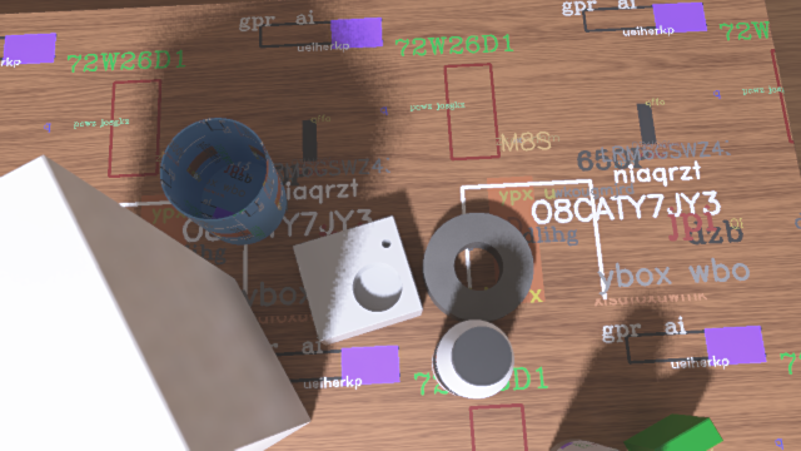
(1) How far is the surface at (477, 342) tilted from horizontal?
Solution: Approximately 0 deg
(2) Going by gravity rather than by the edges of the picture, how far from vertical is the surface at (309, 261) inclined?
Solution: Approximately 90 deg
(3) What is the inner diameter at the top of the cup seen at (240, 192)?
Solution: Approximately 6.1 centimetres
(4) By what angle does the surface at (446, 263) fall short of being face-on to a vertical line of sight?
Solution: Approximately 0 deg
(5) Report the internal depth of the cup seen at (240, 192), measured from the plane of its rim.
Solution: Approximately 7.1 centimetres
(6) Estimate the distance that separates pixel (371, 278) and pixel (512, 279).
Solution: Approximately 9.1 centimetres
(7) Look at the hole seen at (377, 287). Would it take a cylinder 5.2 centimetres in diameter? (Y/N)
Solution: N
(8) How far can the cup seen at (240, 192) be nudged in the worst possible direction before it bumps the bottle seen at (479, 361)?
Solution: Approximately 13.2 centimetres
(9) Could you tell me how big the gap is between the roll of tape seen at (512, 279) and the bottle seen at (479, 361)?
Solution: Approximately 0.4 centimetres
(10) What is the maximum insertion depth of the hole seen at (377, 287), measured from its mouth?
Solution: Approximately 1.6 centimetres
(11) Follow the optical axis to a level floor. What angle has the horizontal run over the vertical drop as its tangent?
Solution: Approximately 14 deg
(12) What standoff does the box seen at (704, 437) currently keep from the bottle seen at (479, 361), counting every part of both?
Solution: Approximately 8.9 centimetres
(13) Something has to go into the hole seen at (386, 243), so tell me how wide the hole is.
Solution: Approximately 0.6 centimetres
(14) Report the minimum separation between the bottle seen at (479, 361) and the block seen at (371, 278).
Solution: Approximately 2.0 centimetres
